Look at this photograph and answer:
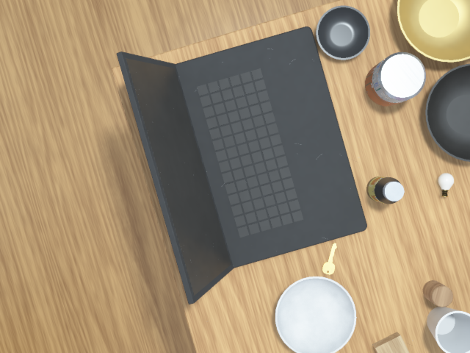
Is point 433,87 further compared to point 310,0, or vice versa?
point 310,0

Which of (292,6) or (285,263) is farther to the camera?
(292,6)

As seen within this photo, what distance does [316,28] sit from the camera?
1098mm

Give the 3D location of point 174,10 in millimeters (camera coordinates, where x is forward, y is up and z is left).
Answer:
(1967, 490, 179)

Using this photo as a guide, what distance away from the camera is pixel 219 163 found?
1.113m

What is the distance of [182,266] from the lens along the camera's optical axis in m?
0.906

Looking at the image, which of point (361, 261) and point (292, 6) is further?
point (292, 6)

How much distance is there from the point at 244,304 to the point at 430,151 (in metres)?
0.409

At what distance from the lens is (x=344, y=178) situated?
111.5cm

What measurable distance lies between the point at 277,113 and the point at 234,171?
12.1cm

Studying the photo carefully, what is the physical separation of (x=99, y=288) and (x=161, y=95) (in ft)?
3.659

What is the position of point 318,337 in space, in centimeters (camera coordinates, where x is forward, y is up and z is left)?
(112.2, -27.2, -14.1)

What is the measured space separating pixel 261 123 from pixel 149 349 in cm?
110.0

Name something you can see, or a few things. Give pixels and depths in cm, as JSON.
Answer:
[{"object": "cylinder", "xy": [438, 293], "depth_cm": 107.6}, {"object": "bottle", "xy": [385, 190], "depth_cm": 101.8}]

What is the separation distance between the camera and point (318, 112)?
111.3cm

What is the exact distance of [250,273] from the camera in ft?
3.705

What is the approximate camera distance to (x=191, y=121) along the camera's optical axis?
3.645 ft

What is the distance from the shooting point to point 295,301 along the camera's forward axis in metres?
1.126
